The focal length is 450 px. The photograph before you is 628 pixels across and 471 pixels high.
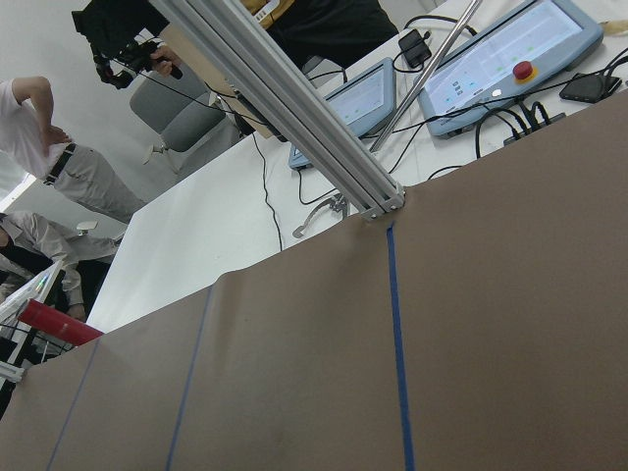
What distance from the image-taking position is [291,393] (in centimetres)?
59.0

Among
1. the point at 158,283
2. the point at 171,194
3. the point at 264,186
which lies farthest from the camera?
the point at 171,194

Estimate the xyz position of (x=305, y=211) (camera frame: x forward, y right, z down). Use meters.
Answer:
(1.000, -0.021, -0.050)

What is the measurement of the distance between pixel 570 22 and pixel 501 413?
0.66 metres

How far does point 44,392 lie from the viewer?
1106mm

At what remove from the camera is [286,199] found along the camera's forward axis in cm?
108.0

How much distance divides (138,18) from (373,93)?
60.1 centimetres

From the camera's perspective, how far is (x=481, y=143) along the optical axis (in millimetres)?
765

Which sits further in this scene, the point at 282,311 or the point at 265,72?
the point at 282,311

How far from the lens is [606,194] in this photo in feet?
1.52

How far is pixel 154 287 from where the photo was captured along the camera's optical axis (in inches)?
50.41

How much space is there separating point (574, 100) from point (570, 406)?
49.6 centimetres

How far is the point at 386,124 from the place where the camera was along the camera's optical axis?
965 mm

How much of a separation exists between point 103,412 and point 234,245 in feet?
1.48

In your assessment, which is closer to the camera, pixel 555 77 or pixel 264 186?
pixel 555 77

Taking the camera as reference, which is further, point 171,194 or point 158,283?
point 171,194

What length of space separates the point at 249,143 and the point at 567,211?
1.07m

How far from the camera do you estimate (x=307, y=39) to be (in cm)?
148.6

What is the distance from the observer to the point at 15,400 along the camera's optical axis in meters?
1.20

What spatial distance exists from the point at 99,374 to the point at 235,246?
1.327 feet

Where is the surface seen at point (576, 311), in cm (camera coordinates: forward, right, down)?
(42.0, 24.2, 7.2)

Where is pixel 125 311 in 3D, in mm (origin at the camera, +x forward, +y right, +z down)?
(1316, -551, 225)

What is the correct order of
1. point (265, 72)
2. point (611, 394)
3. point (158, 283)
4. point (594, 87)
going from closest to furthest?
1. point (611, 394)
2. point (265, 72)
3. point (594, 87)
4. point (158, 283)
